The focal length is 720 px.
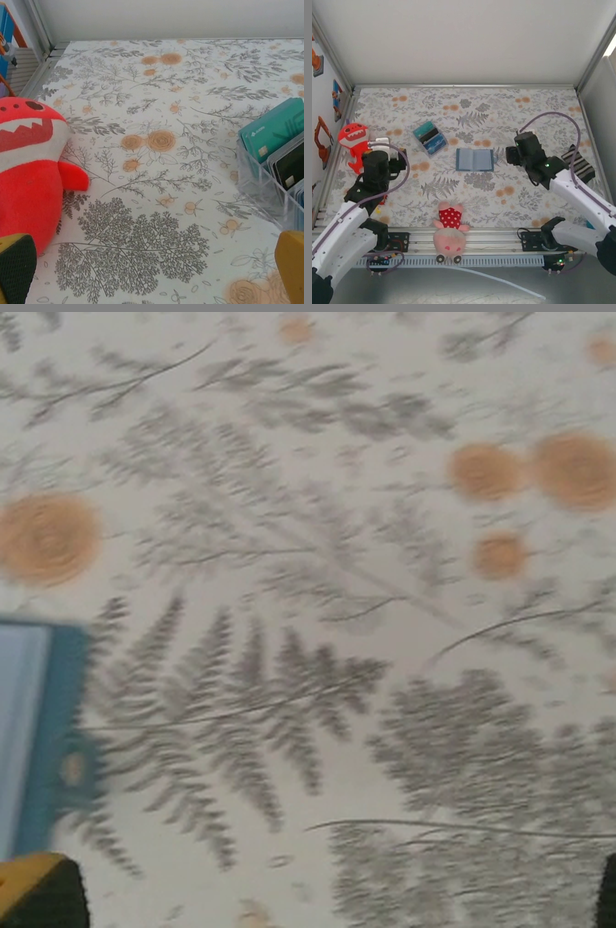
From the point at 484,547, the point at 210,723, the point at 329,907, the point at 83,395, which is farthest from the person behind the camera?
the point at 83,395

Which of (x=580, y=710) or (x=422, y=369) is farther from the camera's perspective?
(x=422, y=369)

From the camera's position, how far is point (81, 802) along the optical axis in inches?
9.64

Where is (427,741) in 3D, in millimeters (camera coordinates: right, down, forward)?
(43, 43, 255)

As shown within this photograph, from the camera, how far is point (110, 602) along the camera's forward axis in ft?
0.89

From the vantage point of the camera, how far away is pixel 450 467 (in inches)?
11.69

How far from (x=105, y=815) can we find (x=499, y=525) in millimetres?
183

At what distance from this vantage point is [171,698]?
0.849ft

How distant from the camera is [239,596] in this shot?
10.76 inches

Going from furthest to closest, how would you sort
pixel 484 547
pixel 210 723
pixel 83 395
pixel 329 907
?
1. pixel 83 395
2. pixel 484 547
3. pixel 210 723
4. pixel 329 907

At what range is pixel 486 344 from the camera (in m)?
0.32

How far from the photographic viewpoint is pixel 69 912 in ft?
0.30

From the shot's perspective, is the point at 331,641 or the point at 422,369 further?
the point at 422,369

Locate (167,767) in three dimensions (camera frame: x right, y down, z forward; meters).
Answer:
(-0.048, 0.051, 0.250)

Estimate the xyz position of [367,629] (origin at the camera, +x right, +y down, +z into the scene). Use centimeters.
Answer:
(2.2, 0.4, 27.0)

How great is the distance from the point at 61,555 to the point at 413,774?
6.08 inches

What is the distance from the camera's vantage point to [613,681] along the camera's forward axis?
10.45 inches

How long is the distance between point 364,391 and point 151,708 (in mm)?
160

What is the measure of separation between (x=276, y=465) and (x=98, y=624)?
0.310ft

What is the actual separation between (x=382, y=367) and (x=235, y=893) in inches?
8.71

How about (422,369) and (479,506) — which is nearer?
(479,506)

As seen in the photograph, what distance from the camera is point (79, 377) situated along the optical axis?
12.09 inches
